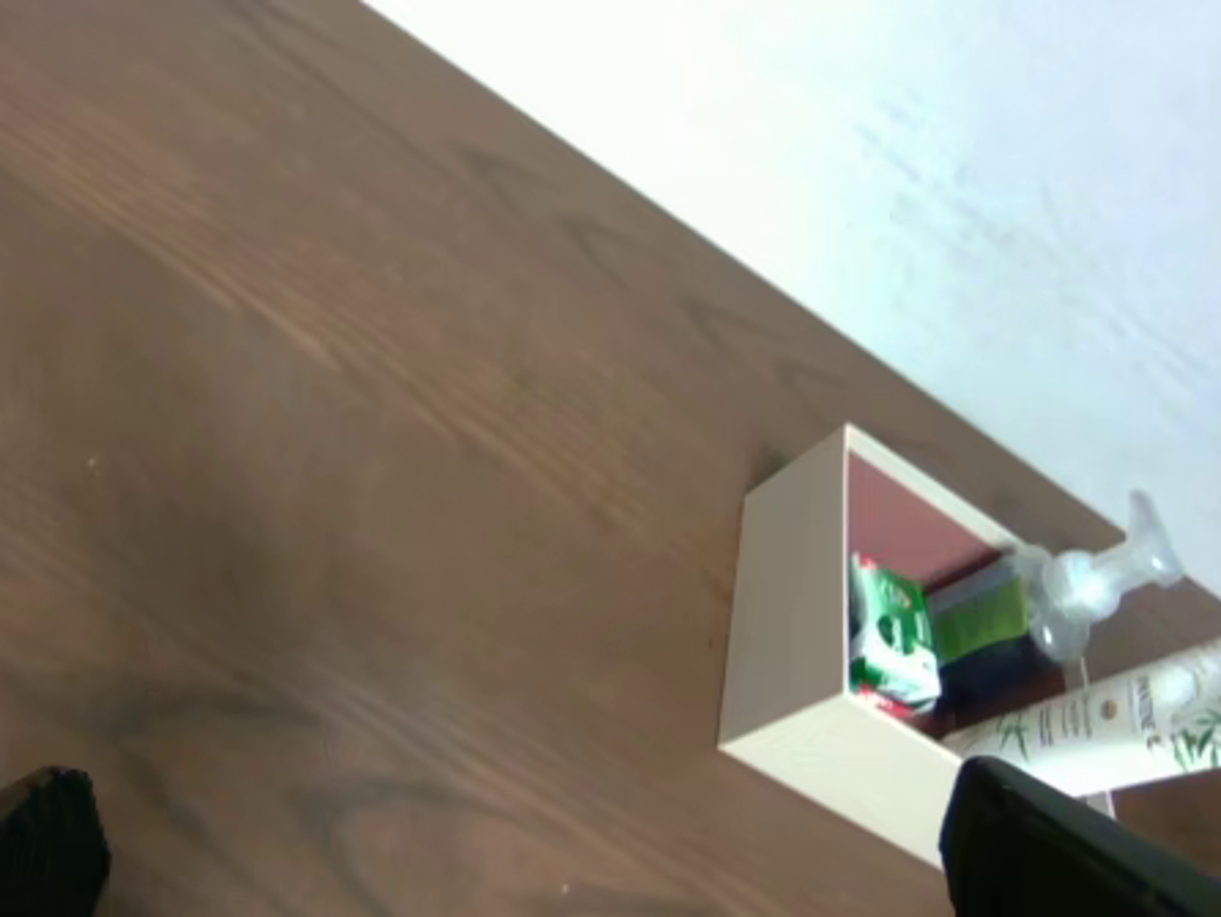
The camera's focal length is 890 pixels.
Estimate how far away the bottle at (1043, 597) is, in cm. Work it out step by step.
Actual span ≈ 7.0 cm
Opposite edges: (1020, 548), (1074, 659)
Span in pixels = √((1074 − 1020)² + (659 − 548)²) = 123 px
Depth = focal length × actual span ÷ span in pixels = 890 × 7.0 ÷ 123 = 50.7 cm
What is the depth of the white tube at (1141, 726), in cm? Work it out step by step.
Actual span ≈ 5.0 cm
Opposite edges: (1123, 675), (1160, 778)
Span in pixels = √((1160 − 1123)² + (778 − 675)²) = 109 px
Depth = focal length × actual span ÷ span in pixels = 890 × 5.0 ÷ 109 = 40.8 cm
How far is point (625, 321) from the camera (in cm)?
62.9
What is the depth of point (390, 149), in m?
0.597
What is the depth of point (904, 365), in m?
0.780
